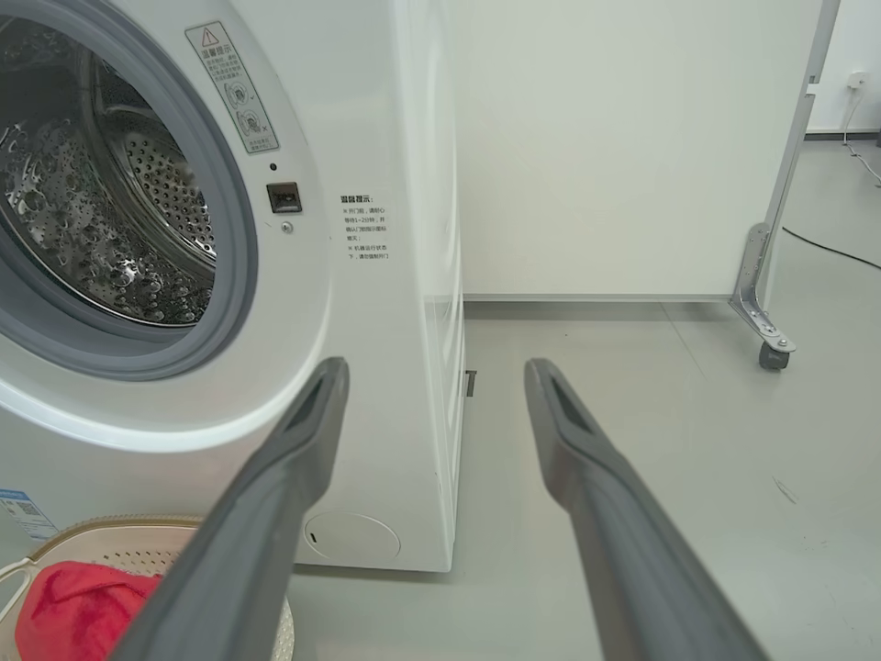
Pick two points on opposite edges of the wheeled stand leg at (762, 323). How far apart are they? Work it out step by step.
Real size ≈ 25.6 cm
Edges: (746, 242), (771, 369)
Apparent size = √((771 - 746)² + (369 - 242)²) = 129 px
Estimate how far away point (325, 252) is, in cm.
33.6
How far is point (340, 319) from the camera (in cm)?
34.8
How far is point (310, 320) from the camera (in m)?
0.372
